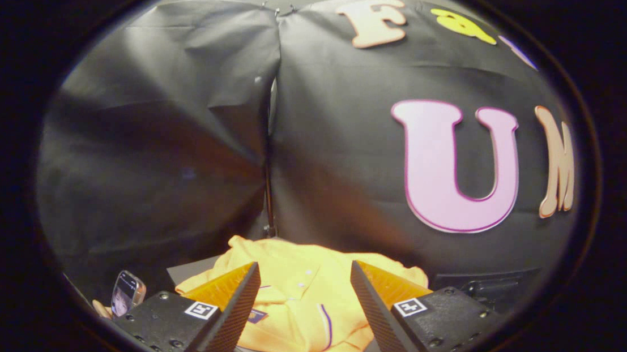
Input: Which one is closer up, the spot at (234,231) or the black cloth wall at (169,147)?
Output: The black cloth wall at (169,147).
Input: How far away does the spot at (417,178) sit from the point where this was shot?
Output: Around 312 millimetres.
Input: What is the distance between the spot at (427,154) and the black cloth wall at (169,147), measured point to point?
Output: Around 528 millimetres.
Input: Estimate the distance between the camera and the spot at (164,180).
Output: Around 309 millimetres.
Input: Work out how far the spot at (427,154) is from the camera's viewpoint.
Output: Around 300 millimetres.
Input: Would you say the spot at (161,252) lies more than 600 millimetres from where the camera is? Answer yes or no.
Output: No.
